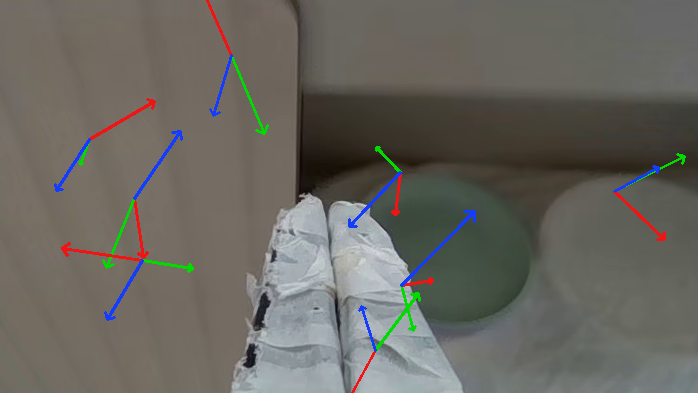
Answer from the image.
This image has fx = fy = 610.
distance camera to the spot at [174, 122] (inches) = 12.8
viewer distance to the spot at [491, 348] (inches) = 24.2
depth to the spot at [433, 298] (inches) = 24.9
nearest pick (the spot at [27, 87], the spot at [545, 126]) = spot at [27, 87]
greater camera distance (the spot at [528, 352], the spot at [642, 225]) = spot at [642, 225]
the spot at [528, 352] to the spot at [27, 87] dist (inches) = 20.2
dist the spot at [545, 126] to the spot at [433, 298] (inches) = 12.1
